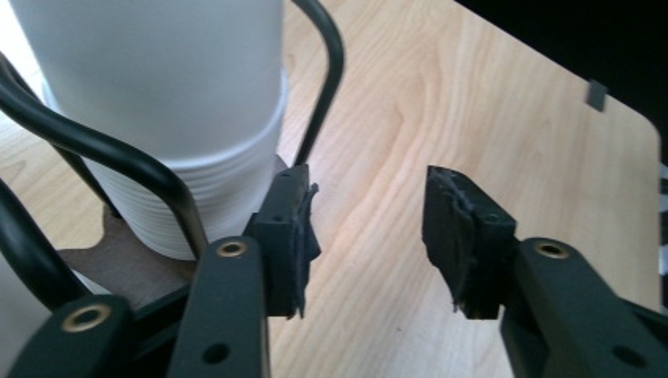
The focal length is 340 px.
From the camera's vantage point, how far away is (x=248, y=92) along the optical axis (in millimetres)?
98

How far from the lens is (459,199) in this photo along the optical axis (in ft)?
0.281

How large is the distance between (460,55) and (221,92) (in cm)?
32.2

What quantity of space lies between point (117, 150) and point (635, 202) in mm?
399

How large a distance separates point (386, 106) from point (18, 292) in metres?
0.259

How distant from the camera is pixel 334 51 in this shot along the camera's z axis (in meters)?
0.121

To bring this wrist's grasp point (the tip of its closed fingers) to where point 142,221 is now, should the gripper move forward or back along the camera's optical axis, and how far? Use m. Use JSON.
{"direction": "forward", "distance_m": 0.031}

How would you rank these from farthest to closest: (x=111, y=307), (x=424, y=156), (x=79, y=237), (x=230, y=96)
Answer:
(x=424, y=156) → (x=79, y=237) → (x=230, y=96) → (x=111, y=307)

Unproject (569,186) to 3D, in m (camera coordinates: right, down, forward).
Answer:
(0.206, -0.002, 0.297)

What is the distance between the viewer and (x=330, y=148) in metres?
0.252

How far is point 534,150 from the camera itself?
30.8 cm

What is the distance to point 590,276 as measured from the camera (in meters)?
0.062

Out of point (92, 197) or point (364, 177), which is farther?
point (364, 177)

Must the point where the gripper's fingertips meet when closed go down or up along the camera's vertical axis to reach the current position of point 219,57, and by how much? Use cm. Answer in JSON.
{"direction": "up", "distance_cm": 3.4}

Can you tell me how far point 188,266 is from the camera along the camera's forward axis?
0.178 m

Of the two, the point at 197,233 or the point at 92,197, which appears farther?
the point at 92,197

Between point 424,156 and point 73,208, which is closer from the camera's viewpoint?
point 73,208

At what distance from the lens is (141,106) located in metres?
0.085

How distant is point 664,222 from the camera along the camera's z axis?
0.306 meters

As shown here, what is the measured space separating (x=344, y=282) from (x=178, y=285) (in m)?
0.092

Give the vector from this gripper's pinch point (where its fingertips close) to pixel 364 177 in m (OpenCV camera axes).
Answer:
(0.012, -0.011, 0.136)

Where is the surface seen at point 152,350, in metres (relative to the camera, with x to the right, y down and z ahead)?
(-0.032, 0.029, 0.060)

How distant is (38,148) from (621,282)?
412 millimetres

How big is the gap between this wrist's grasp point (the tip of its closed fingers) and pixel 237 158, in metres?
0.044

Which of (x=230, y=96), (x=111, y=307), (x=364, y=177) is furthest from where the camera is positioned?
(x=364, y=177)

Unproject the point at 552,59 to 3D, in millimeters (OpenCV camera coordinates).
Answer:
(294, -176, 458)

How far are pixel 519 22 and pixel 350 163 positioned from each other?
14.22 inches
